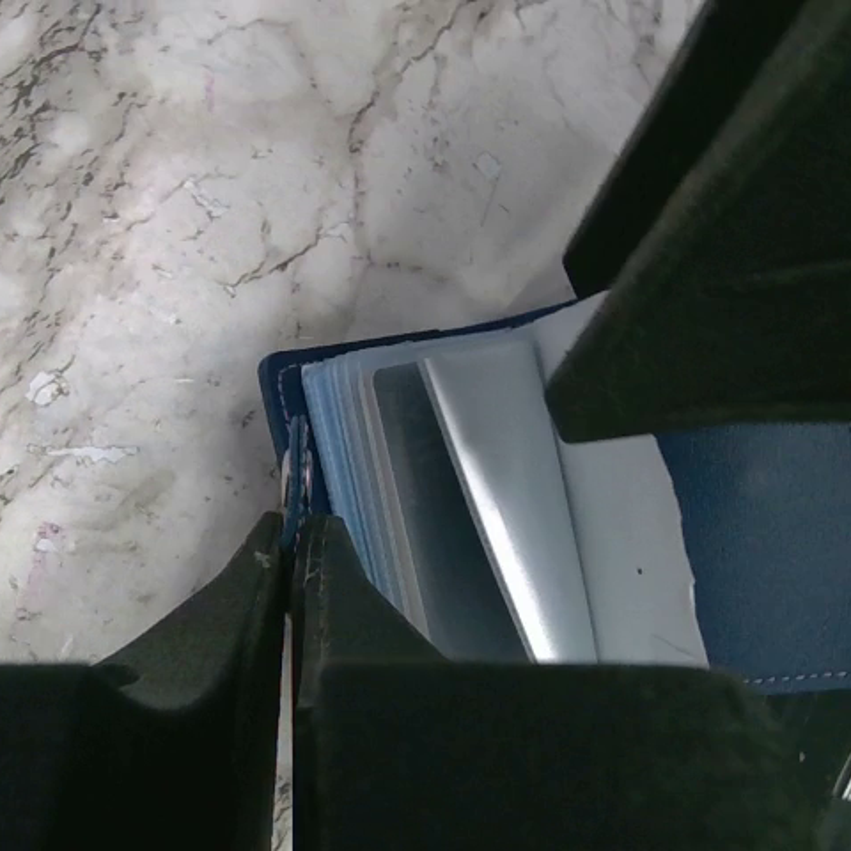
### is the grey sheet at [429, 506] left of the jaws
Nope.

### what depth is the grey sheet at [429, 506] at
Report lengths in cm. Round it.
16 cm.

